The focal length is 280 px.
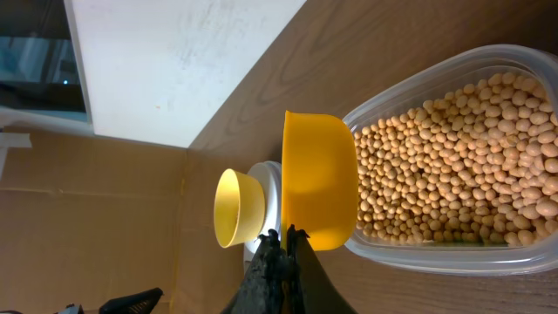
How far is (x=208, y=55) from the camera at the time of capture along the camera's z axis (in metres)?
0.618

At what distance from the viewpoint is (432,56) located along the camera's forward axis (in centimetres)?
25.6

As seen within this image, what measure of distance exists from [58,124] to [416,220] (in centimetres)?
122.6

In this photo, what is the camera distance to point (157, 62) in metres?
0.644

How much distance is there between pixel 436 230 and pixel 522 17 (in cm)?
16.4

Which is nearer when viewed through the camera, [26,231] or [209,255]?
[209,255]

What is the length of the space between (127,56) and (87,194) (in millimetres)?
629

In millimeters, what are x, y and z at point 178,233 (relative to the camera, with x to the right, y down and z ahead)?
(-385, 306, 1110)

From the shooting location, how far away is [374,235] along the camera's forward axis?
0.216 meters

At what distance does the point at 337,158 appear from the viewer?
0.117 meters

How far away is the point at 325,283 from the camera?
0.207ft

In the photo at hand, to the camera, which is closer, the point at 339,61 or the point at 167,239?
the point at 339,61

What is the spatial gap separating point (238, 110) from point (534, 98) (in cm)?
61.0

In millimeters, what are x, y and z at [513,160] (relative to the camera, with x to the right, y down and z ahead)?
(130, 3, 154)

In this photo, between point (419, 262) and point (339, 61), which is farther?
point (339, 61)

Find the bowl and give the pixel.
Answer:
[237,208]

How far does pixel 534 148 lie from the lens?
141 millimetres

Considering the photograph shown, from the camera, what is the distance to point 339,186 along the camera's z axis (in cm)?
11.4
